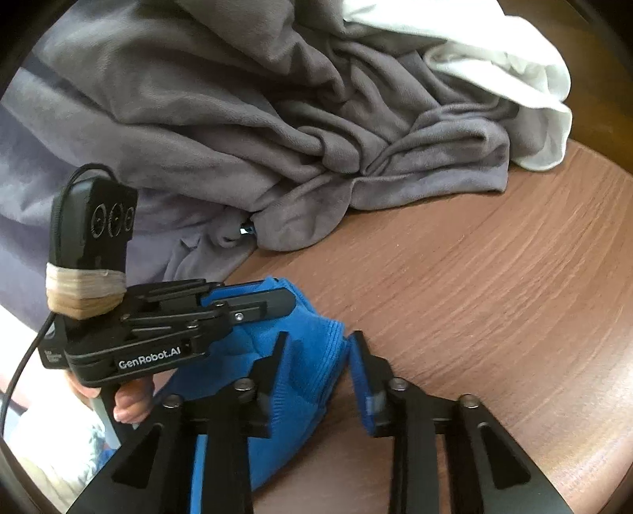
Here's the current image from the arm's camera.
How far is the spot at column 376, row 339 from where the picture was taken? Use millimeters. 120 mm
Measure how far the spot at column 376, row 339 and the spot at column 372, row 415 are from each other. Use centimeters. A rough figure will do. 5 cm
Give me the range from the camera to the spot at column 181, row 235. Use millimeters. 261 mm
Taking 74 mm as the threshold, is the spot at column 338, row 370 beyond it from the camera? yes
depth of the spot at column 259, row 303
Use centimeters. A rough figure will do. 14 cm
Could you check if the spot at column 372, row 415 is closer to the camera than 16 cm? yes
